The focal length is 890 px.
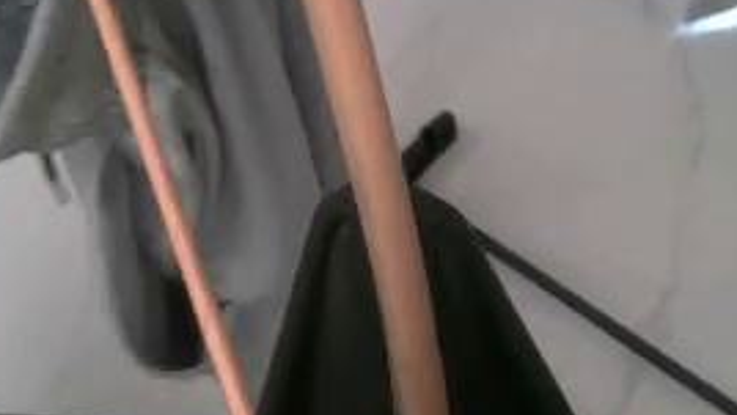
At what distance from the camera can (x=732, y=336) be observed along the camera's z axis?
1143 mm

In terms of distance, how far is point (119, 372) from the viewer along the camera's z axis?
1.14m

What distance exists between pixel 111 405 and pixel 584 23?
0.89 m

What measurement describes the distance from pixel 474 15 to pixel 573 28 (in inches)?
5.95

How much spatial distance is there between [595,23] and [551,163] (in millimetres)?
257

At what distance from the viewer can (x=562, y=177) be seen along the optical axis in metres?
1.27

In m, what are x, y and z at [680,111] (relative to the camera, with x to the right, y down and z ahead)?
(0.444, -0.136, 1.303)

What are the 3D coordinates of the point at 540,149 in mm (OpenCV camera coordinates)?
(243, -81, 1290)

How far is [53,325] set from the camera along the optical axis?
3.844 ft

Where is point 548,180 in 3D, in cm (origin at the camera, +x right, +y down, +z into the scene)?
(25.0, -3.7, 126.5)

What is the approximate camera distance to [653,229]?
1.22m

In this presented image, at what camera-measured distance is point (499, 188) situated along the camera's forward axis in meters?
1.26

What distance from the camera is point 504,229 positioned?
48.56 inches

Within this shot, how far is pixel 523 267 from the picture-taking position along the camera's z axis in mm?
1193

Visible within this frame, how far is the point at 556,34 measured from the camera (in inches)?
54.32
